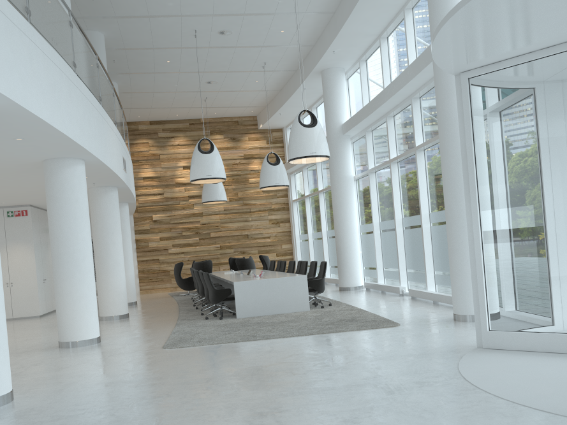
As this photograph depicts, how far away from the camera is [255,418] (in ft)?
14.3

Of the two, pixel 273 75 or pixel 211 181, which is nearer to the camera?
pixel 211 181

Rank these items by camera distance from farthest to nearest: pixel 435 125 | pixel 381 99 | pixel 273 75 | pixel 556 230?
pixel 273 75 > pixel 381 99 > pixel 435 125 > pixel 556 230

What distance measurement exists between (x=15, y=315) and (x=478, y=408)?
14.1m

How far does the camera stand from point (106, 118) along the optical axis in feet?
35.7

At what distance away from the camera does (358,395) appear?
481 centimetres

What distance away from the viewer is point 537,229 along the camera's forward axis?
5.95 m

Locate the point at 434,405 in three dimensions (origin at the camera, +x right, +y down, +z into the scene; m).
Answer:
(1.18, 1.51, 4.34)

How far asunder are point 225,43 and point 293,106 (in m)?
5.31

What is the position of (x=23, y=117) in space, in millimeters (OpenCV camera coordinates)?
(-3021, -1101, 6659)

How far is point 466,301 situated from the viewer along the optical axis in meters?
8.35

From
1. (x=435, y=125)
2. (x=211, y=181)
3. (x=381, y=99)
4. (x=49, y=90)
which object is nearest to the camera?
(x=49, y=90)

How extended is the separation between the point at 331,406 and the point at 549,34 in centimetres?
400

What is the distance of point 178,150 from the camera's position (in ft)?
73.4

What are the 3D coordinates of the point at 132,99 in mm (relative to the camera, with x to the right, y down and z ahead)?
(-5052, -3754, 19182)

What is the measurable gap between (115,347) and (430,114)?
743 cm

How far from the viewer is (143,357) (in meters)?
7.62

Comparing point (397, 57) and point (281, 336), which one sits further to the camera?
point (397, 57)

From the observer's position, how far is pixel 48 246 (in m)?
16.9

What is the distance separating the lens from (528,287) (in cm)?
601

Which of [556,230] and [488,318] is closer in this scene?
[556,230]

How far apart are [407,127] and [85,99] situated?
22.8 ft

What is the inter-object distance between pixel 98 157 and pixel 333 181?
762 cm
